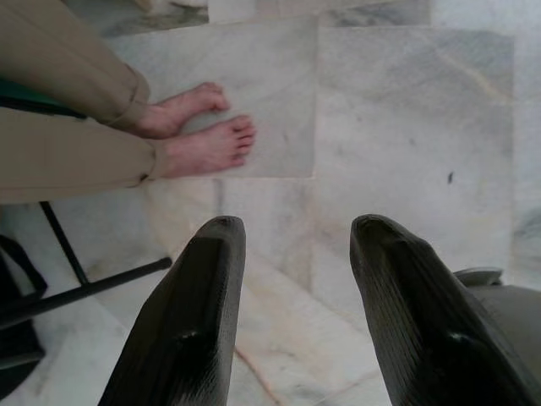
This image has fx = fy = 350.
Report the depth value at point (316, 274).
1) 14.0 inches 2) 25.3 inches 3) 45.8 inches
2
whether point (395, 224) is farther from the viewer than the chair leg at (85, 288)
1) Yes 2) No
2
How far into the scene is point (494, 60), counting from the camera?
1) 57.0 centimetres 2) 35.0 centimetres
1
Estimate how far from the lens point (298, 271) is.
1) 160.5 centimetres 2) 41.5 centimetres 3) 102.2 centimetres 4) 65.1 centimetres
4
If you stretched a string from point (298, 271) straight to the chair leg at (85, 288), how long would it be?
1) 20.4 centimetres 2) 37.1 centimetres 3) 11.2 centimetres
2
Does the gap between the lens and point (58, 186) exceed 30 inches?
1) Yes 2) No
2
